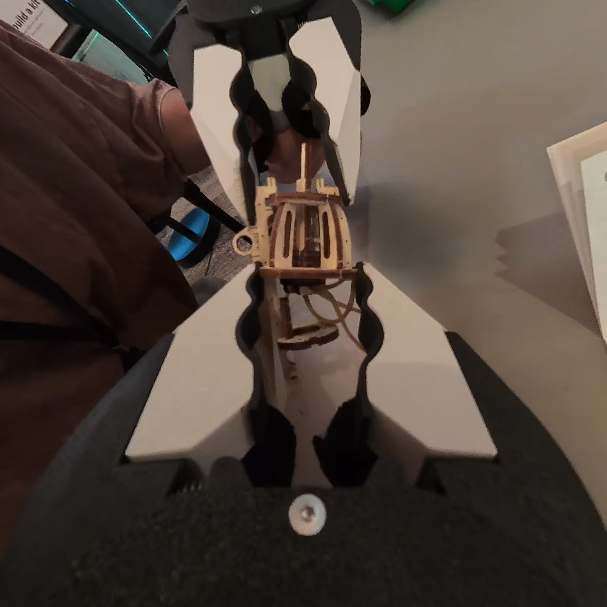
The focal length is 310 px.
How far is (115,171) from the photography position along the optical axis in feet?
1.04

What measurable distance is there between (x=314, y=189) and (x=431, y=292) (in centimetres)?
15.9

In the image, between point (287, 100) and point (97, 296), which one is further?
point (97, 296)

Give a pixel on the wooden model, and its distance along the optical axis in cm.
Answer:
(303, 236), 13.1 cm

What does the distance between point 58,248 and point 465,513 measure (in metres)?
0.30

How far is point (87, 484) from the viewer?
0.06 meters

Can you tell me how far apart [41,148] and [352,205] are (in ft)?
0.82

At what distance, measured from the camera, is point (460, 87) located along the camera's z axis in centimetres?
24.8

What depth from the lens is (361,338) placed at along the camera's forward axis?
11.0cm

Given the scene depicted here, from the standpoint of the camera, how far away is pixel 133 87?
338mm

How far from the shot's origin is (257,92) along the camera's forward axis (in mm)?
187

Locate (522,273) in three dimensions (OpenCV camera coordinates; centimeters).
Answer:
(12.2, -1.7, 16.9)

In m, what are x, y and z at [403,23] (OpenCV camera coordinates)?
(0.110, -0.304, 0.331)

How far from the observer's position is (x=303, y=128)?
0.19 metres

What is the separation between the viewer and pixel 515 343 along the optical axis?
15.9 cm

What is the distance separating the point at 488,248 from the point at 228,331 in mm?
168

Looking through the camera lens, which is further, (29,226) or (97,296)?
(97,296)
